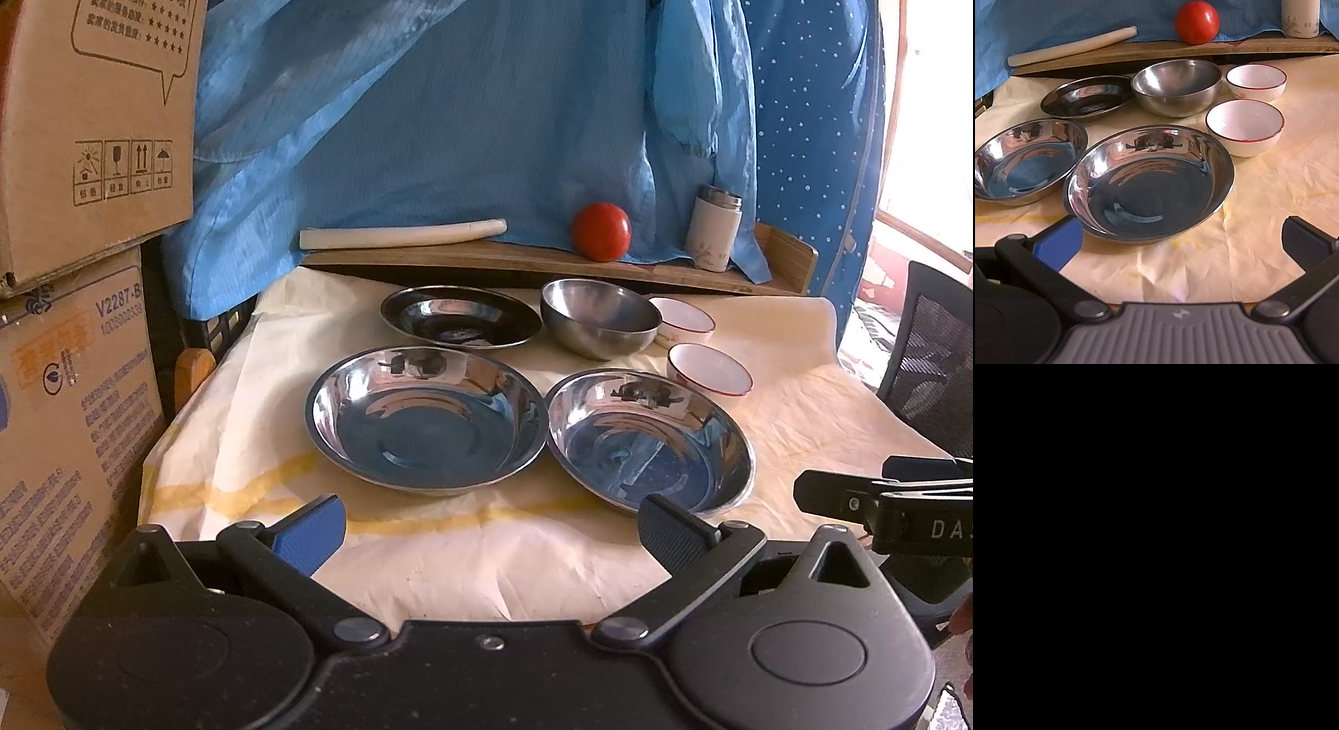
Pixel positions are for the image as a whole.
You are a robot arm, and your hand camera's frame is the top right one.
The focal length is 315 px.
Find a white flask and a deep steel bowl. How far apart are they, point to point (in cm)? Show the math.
White flask: at (1299, 4), depth ≈ 43.7 cm
Deep steel bowl: at (1177, 86), depth ≈ 45.4 cm
Gap in the image plane ≈ 23.3 cm
Depth gap = 45.4 − 43.7 = 1.7 cm
Total distance = √(gap in the image plane² + depth gap²) = √(23.3² + 1.7²) = 23.4 cm
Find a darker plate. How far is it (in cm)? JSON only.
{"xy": [1088, 96], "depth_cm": 51.7}
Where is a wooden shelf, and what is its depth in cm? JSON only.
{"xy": [1221, 47], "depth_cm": 46.5}
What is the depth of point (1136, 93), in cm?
41.2
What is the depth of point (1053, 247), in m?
0.096
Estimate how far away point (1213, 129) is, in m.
0.359
